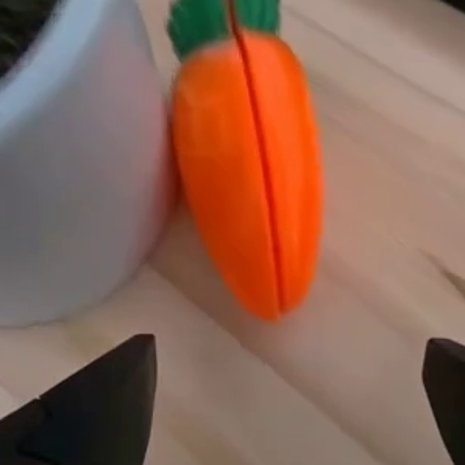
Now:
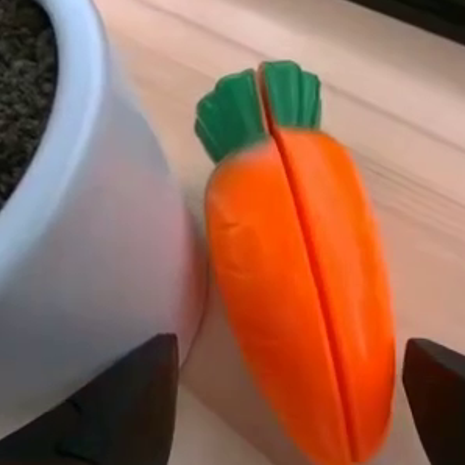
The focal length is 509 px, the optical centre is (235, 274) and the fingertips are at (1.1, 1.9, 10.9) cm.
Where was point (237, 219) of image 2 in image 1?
[200, 104]
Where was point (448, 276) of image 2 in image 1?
[373, 180]
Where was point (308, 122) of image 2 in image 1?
[267, 27]
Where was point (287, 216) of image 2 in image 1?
[243, 105]
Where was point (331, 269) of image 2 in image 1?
[275, 150]
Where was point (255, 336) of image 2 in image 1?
[207, 204]
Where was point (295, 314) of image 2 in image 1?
[243, 190]
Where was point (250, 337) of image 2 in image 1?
[203, 205]
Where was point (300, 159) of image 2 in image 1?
[257, 56]
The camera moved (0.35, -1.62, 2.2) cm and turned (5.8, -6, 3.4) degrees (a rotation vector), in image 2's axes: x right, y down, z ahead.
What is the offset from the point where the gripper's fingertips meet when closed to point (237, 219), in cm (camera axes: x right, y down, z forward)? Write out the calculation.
Match in image 1: (200, 104)
Lens distortion: small
With the camera's turn undone = (200, 104) rotated by (-5.8, 6, -3.4) degrees = (245, 161)
Shift in y = 161 - 219 = -58 px
Pixels from centre = 161 - 274 = -113 px
Depth = (focal length * move down - pixels from centre * move ahead) / shift = (509 * (-1.62) - (-113) * 2.2) / (-58) = (-824.58 - (-248.6)) / (-58) = -575.98 / (-58) = 9.9 cm
Right of the camera = (x - centre x) * depth / focal length = (237 - 235) * 9.9 / 509 = 0.0 cm
Down from the camera = (y - centre y) * depth / focal length = (219 - 274) * 9.9 / 509 = -1.1 cm
Offset = (right, down, depth) - fingertips = (0.0, -1.1, 9.9) - (1.1, 1.9, 10.9) = (-1.1, -3.0, -1.0) cm
Between the fingers? no
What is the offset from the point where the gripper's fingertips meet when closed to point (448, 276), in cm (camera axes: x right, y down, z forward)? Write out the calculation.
Match in image 1: (373, 180)
Lens distortion: small
With the camera's turn undone = (373, 180) rotated by (-5.8, 6, -3.4) degrees = (425, 220)
Shift in y = 220 - 276 = -56 px
Pixels from centre = 220 - 274 = -54 px
Depth = (focal length * move down - pixels from centre * move ahead) / shift = (509 * (-1.62) - (-54) * 2.2) / (-56) = (-824.58 - (-118.8)) / (-56) = -705.78 / (-56) = 12.6 cm
Right of the camera = (x - centre x) * depth / focal length = (448 - 235) * 12.6 / 509 = 5.3 cm
Down from the camera = (y - centre y) * depth / focal length = (276 - 274) * 12.6 / 509 = 0.0 cm
Offset = (right, down, depth) - fingertips = (5.3, 0.0, 12.6) - (1.1, 1.9, 10.9) = (4.2, -1.9, 1.7) cm
Between the fingers? no
